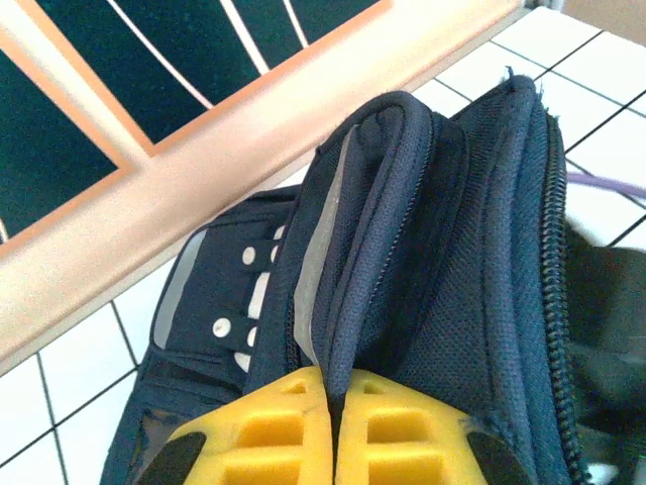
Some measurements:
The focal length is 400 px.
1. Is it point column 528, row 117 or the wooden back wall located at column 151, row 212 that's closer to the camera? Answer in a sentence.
Point column 528, row 117 and the wooden back wall located at column 151, row 212 differ in depth, and the closer of them is point column 528, row 117.
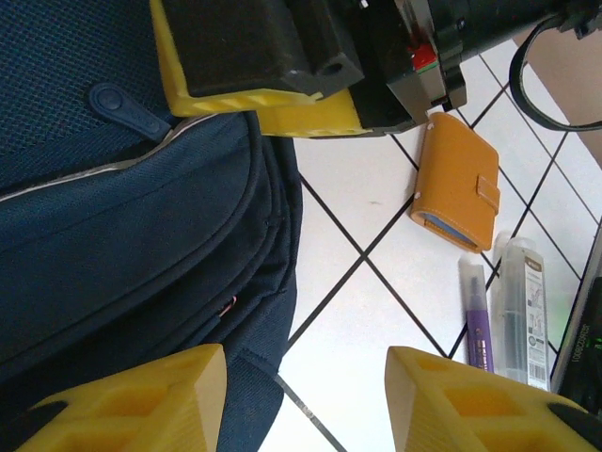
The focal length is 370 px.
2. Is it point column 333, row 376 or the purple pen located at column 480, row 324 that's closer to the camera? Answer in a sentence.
Point column 333, row 376 and the purple pen located at column 480, row 324 differ in depth, and the closer of them is point column 333, row 376.
